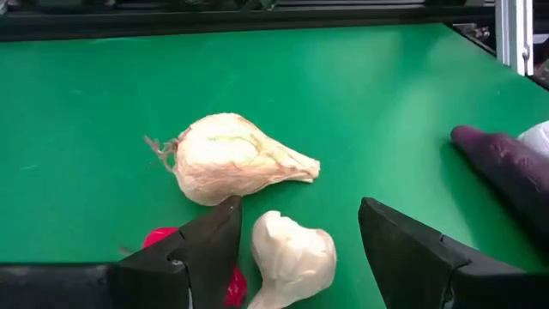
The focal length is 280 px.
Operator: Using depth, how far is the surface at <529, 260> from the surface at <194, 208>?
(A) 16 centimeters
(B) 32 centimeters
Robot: A
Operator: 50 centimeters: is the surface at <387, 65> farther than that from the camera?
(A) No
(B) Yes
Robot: A
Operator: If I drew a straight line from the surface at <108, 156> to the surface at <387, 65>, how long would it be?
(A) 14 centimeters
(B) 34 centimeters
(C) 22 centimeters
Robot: C
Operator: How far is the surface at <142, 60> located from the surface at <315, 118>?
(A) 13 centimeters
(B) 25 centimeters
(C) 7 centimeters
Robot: A
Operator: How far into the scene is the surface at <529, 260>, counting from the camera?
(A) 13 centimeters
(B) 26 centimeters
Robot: A
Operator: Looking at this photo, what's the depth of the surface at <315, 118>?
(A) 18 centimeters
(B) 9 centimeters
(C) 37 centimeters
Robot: A
